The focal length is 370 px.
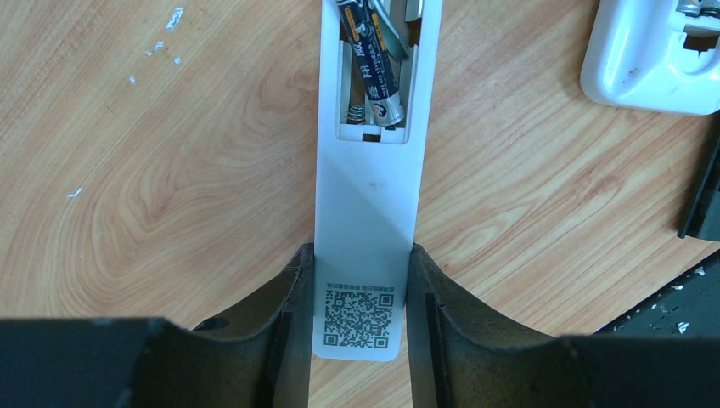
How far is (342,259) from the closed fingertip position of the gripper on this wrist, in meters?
0.020

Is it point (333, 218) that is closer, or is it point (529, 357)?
point (529, 357)

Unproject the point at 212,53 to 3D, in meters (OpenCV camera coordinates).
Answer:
(-0.054, -0.054, 0.129)

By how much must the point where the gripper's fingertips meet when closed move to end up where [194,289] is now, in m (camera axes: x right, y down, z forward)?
(-0.073, 0.018, 0.007)

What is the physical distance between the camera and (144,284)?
15.6 centimetres

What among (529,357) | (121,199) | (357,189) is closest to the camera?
(529,357)

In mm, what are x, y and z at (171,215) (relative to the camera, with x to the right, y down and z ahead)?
(-78, 3, 147)

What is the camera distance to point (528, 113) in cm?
13.6

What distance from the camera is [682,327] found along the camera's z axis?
16.4 cm

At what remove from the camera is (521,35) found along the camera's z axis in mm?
128

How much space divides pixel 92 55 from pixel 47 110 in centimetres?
2.8

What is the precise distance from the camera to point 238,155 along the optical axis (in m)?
0.140

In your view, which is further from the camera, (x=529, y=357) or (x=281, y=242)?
(x=281, y=242)

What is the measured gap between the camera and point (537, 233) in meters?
0.151

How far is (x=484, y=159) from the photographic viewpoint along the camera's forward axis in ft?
0.464

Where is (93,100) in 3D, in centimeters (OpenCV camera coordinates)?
(-10.0, -3.9, 13.3)

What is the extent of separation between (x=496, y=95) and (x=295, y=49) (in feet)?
0.244

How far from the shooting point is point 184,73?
0.130 m

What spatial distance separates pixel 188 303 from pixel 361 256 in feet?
0.277

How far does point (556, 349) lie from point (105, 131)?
15.9 cm

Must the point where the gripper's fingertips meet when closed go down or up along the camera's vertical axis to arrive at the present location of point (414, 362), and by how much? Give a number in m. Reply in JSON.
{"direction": "down", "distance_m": 0.030}

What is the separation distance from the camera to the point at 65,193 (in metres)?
0.143

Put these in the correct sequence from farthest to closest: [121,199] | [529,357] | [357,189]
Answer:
[121,199] → [357,189] → [529,357]

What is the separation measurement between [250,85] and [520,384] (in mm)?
125

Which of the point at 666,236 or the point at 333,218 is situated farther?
the point at 666,236

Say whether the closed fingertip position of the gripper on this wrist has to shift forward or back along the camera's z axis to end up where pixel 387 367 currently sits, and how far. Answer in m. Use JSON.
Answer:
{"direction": "forward", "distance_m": 0.021}

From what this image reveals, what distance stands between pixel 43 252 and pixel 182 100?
90 mm
